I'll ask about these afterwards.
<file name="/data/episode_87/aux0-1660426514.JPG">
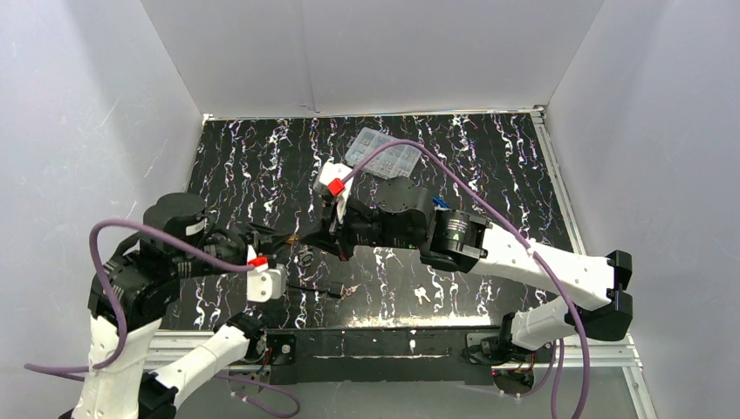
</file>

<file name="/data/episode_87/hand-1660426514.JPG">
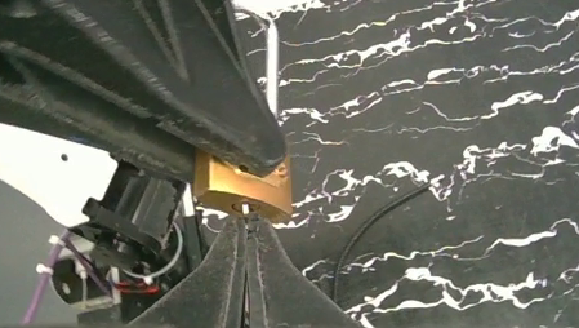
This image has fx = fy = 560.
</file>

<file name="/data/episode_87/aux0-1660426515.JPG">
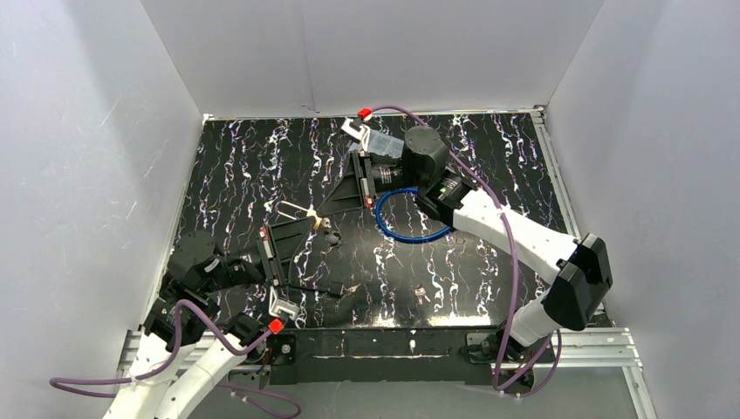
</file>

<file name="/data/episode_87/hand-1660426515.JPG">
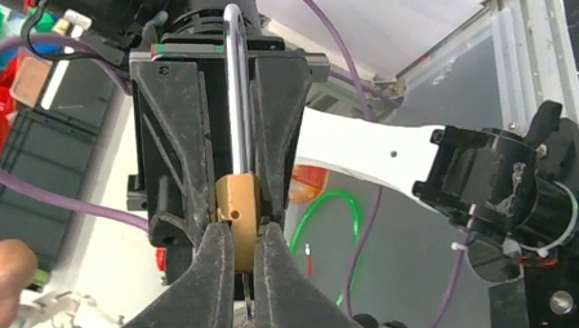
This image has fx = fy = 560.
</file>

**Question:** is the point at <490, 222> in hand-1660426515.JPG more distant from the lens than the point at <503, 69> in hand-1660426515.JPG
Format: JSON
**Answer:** {"value": false}

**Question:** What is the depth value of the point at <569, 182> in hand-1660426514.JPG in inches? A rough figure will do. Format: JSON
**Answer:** {"value_in": 21}

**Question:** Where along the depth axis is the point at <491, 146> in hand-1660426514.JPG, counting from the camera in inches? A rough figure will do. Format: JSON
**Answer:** {"value_in": 22}

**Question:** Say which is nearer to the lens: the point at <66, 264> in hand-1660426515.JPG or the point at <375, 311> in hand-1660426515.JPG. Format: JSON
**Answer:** {"value": "point at <375, 311> in hand-1660426515.JPG"}

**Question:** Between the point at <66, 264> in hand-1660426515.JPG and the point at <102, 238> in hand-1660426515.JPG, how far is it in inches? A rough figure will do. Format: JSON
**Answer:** {"value_in": 7}

